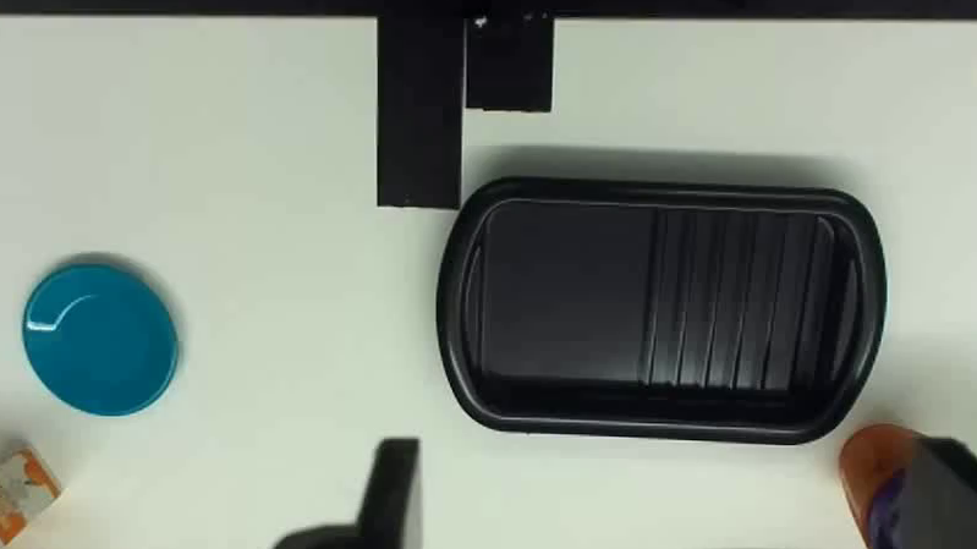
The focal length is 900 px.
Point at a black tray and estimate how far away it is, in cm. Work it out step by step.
Location: (566, 297)
Opposite edges: (437, 302), (883, 319)
Size in pixels = √((883 − 437)² + (319 − 302)²) = 446 px
True size ≈ 25.6 cm
Distance from the camera = focal length × true size / size in pixels = 900 × 25.6 / 446 = 51.7 cm
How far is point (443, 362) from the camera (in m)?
0.566
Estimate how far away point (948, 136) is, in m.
0.509
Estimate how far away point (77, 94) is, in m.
0.529
